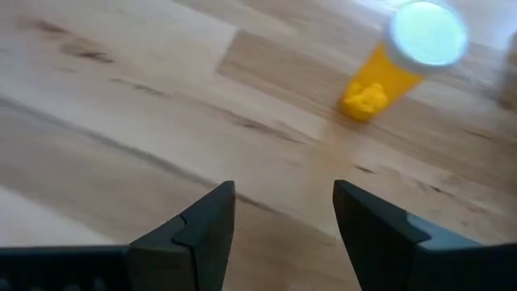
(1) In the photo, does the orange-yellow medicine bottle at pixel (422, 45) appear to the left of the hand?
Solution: no
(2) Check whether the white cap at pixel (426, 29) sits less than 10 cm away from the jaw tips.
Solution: yes
